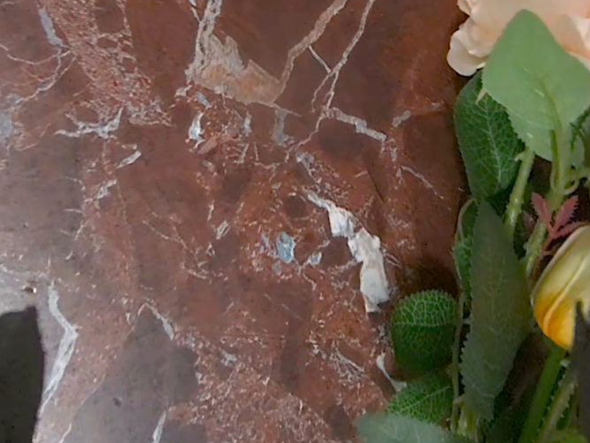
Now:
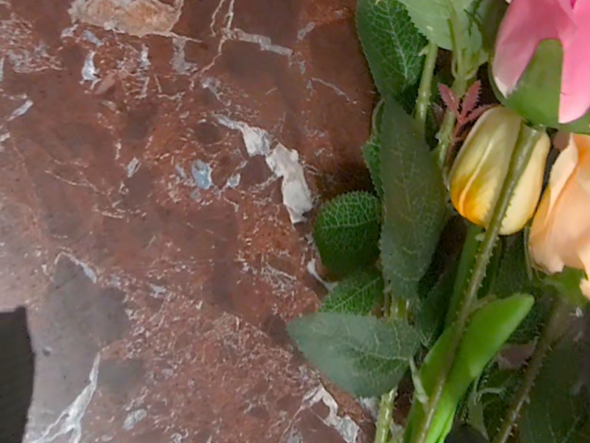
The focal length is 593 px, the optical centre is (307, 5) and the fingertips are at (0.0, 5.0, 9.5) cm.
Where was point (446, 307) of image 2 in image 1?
[519, 432]
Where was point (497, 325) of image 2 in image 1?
out of view
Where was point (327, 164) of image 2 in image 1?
[408, 256]
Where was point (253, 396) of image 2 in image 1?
out of view
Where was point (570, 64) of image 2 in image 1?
out of view
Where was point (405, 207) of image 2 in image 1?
[490, 318]
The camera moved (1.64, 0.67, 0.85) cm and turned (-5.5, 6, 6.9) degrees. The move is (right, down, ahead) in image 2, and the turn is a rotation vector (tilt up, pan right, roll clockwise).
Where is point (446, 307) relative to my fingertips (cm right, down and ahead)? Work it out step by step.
Same point in image 1: (519, 432)
Lens distortion: small
Without the rotation = (519, 432) rotated by (5.5, -6, -6.9) degrees = (483, 317)
Shift in x = 483 - 446 = 37 px
Pixels from centre = 483 - 307 = 176 px
Depth = (focal length · move right - pixels from centre · move ahead) / shift = (593 · 1.64 - 176 · 0.85) / 37 = (972.52 - 149.6) / 37 = 822.92 / 37 = 22.2 cm
Right of the camera ≈ 5.2 cm
Down from the camera ≈ 10.6 cm
Offset = (right, down, depth) - fingertips = (5.2, 10.6, 22.2) - (0.0, 5.0, 9.5) = (5.2, 5.6, 12.7) cm
Between the fingers? no
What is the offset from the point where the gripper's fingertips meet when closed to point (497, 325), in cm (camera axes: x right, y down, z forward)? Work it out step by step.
Same point in image 1: out of view, so can't triangulate
Depth ≈ 20.6 cm
Right of the camera ≈ 6.6 cm
Down from the camera ≈ 10.4 cm
Offset = (right, down, depth) - fingertips = (6.6, 10.4, 20.6) - (0.0, 5.0, 9.5) = (6.6, 5.4, 11.1) cm
Between the fingers? no
